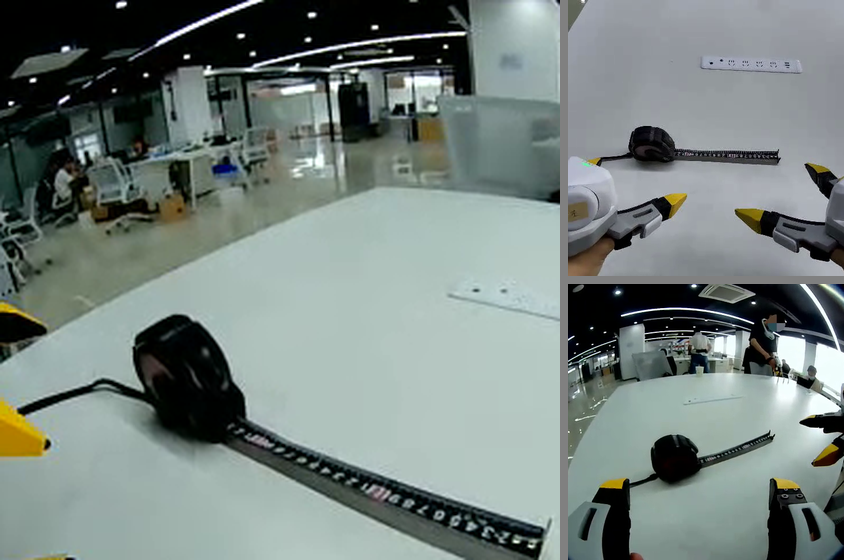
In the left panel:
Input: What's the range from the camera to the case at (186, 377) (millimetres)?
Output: 307
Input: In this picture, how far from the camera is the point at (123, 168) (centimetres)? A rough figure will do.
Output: 508
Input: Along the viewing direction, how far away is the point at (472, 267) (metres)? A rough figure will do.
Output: 0.57
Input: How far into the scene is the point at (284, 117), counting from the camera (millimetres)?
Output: 5565
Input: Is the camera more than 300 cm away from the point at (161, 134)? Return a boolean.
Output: True
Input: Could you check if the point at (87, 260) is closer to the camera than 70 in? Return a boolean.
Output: False
